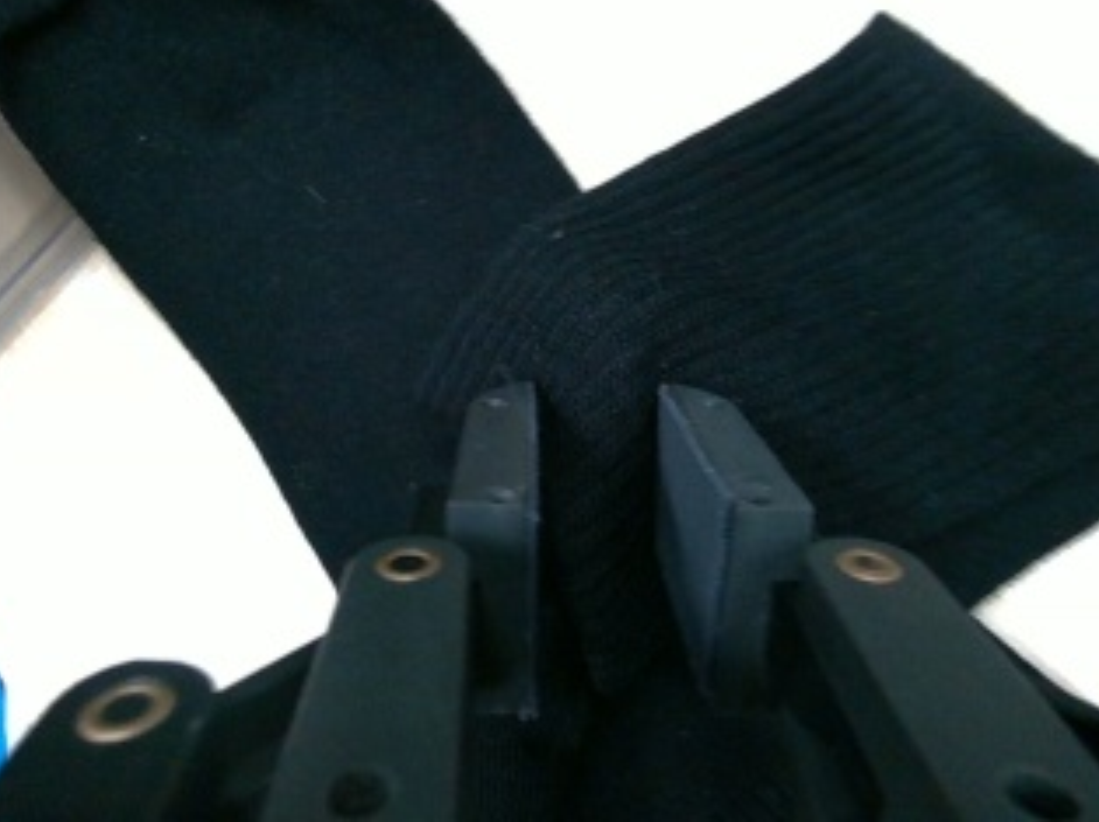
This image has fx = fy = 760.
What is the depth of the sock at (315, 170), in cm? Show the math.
Real span ≈ 7.9 cm
Opposite edges: (145, 293), (475, 56)
Span in the image = √((475 - 145)² + (293 - 56)²) = 406 px
Distance = focal length × real span / span in the image = 760 × 7.9 / 406 = 14.8 cm
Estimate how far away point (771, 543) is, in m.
0.07
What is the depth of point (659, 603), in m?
0.11
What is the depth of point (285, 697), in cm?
6.5
